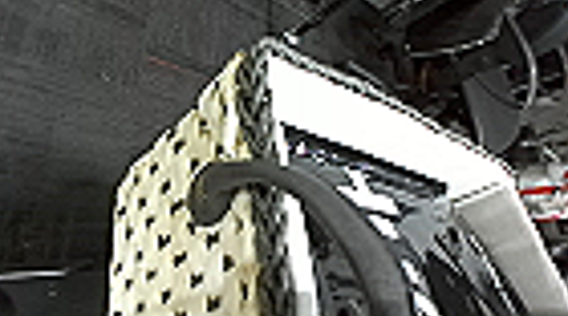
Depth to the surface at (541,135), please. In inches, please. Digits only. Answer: 98.9
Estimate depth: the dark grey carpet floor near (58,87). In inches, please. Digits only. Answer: 31.8
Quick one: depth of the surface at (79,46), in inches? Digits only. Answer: 33.9
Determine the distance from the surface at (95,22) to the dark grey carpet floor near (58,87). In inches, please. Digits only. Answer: 7.9
